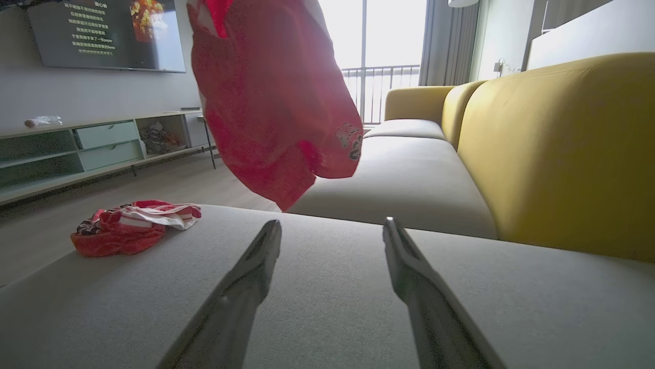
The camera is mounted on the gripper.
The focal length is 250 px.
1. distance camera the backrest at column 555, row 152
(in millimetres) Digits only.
422
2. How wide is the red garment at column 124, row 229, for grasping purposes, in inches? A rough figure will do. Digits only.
3
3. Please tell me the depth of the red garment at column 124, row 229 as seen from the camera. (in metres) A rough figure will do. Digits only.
0.40
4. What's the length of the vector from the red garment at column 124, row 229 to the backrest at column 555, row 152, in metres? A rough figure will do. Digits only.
0.73
